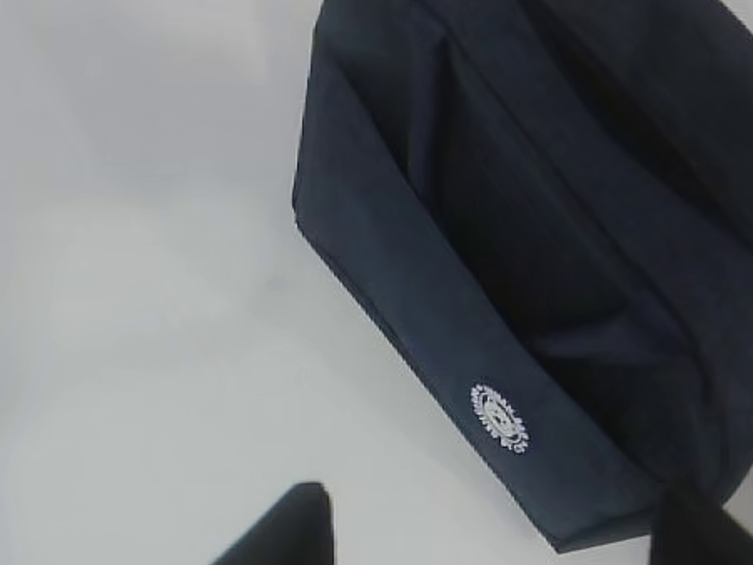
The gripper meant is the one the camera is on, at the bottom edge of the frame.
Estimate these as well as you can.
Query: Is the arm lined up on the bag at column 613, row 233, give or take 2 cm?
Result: No
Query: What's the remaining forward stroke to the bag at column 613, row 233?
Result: 12.3 cm
